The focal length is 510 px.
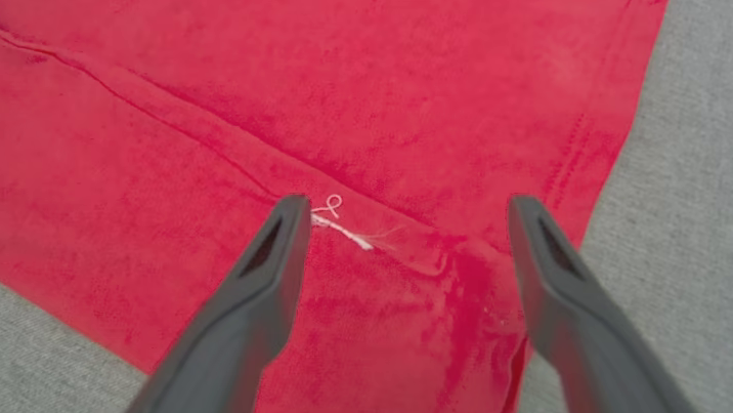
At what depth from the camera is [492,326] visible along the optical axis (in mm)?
162

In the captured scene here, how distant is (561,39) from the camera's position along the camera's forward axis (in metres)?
0.20

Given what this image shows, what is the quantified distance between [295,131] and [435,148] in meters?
0.05

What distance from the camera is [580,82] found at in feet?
0.64

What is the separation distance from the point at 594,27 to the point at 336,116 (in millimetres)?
118

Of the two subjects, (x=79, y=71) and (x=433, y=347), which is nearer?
(x=433, y=347)

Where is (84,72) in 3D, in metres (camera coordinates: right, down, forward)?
(-0.107, -0.051, 0.195)

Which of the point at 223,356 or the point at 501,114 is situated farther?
the point at 501,114

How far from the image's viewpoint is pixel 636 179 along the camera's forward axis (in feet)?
0.61

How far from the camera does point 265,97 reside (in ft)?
0.63

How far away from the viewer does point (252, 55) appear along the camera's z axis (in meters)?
0.20

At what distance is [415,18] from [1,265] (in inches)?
6.97

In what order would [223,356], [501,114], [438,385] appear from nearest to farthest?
[223,356] < [438,385] < [501,114]

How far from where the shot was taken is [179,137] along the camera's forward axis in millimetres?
186

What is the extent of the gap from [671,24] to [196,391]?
0.24 metres

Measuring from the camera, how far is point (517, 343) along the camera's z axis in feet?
0.53

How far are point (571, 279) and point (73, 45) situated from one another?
206mm

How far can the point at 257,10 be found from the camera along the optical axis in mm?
207

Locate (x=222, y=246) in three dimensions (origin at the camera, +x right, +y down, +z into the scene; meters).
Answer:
(-0.048, 0.013, 0.174)

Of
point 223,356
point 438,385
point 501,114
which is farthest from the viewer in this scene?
point 501,114

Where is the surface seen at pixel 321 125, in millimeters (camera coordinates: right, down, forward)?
(-17, -31, 189)

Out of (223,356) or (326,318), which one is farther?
(326,318)

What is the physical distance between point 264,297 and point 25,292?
133mm
